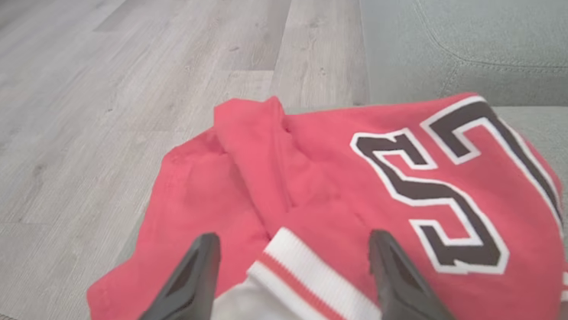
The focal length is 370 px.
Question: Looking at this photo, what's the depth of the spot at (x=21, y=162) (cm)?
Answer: 89.1 cm, roughly.

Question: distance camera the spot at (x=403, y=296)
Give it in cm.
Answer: I'd estimate 7.7 cm.

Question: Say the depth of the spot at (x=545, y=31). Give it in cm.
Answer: About 44.6 cm from the camera.

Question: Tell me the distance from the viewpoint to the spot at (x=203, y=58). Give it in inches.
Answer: The camera is 49.1 in from the spot at (x=203, y=58).

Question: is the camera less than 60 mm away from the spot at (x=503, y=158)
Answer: Nope.

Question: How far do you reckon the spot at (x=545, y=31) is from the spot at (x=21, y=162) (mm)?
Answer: roughly 1041 mm

